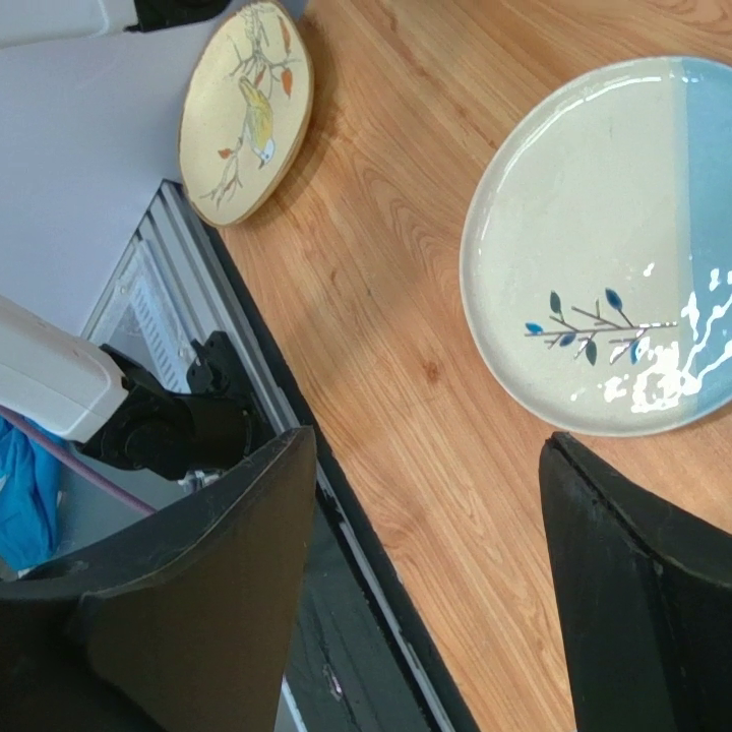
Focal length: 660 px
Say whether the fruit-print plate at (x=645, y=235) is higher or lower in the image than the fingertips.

higher

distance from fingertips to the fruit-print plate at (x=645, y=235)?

25.4 cm

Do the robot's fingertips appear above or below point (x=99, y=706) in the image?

above

